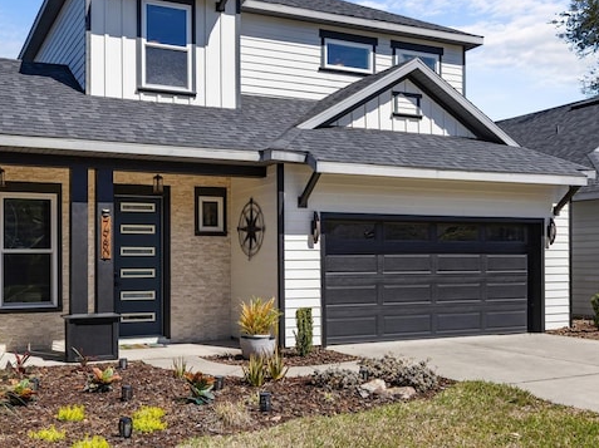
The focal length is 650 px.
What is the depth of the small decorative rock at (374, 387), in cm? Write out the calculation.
Edge pixels: (358, 389), (387, 388)
Real size ≈ 33.5 cm
Size in pixels = √((387 − 358)² + (389 − 388)²) = 29 px
Distance = focal length × real size ÷ size in pixels = 650 × 33.5 ÷ 29 = 750.9 cm
